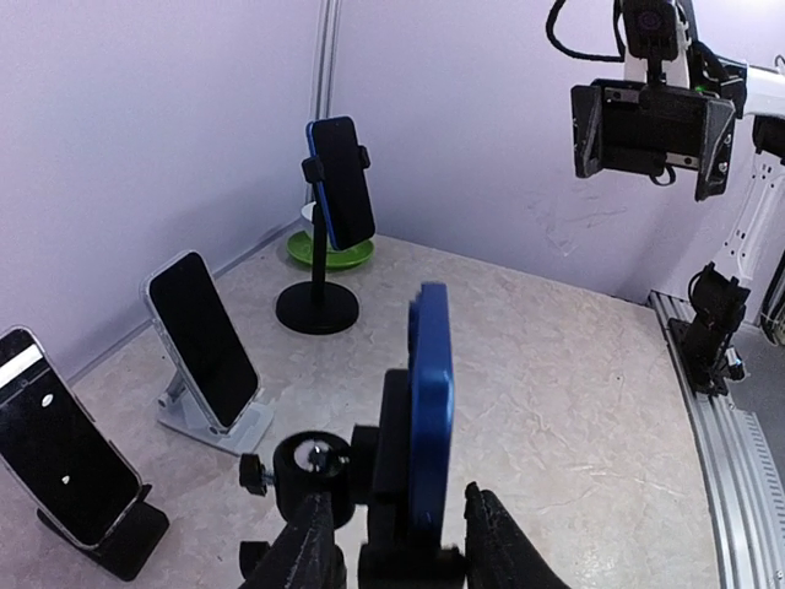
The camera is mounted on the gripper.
Right now, the dark phone at pixel (x=345, y=201) is 16.2 inches from the gripper tips.
Centering the claw on the stand at pixel (x=126, y=549) means moving it 8.2 inches left and 7.9 inches down.
The gap from the gripper tips to the blue-edged phone at pixel (x=429, y=528) is around 0.5 inches.
The gripper's remaining advance to be level with the stand at pixel (x=126, y=549) is 3.1 inches.
